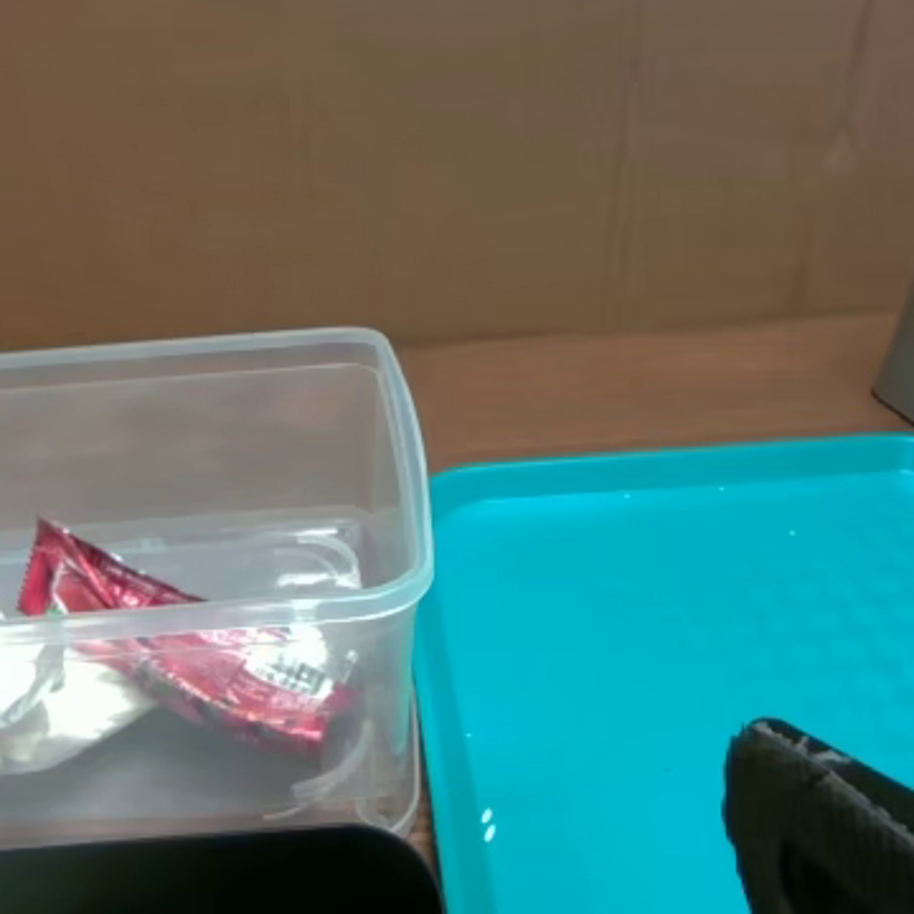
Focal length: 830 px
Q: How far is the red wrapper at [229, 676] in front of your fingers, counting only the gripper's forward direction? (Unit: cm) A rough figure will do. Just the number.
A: 12
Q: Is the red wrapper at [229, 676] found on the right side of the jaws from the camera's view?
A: No
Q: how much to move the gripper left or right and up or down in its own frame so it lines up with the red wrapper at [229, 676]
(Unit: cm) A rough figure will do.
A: left: 3, down: 9
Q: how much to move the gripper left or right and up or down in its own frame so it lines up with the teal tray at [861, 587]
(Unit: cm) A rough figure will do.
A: right: 22, down: 13
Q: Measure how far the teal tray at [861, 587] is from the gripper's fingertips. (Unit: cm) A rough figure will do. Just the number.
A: 34
